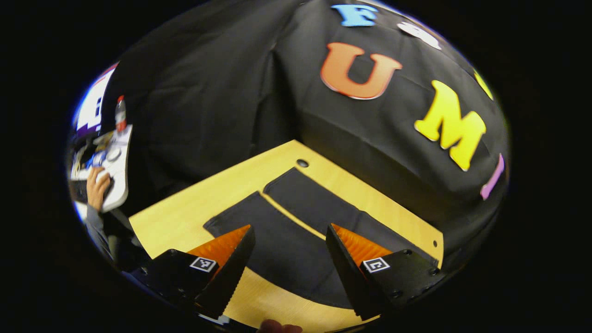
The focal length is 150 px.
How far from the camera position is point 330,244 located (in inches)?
4.70

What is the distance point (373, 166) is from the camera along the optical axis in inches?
24.15

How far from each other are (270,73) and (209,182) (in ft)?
2.179

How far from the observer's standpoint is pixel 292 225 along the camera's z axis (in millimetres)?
308

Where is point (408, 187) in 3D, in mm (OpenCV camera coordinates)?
(538, 99, 549)

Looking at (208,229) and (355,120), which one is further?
(355,120)

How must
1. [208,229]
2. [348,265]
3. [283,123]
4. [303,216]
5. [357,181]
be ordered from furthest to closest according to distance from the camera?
[283,123], [357,181], [303,216], [208,229], [348,265]

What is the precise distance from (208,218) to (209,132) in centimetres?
59.7

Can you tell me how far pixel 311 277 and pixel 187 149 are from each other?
84.0 centimetres

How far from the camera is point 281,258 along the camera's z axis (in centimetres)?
23.1

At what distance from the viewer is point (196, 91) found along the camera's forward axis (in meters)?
0.470

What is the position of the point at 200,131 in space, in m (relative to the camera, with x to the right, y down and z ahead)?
(-0.489, -0.221, 0.630)

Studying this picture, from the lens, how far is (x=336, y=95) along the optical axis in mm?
551

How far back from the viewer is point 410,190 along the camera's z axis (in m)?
0.547

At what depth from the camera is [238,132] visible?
759 mm

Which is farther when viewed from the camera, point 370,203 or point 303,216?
point 370,203

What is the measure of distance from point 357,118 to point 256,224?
573mm

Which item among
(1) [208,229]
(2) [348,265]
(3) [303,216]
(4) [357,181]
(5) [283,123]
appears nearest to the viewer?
(2) [348,265]

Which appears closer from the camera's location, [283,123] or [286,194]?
[286,194]

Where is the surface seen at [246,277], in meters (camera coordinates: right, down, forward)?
(-0.083, 0.210, 0.177)

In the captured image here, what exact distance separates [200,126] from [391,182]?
0.993 metres

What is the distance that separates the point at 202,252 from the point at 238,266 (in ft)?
0.097

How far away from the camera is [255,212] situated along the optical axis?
0.305 metres
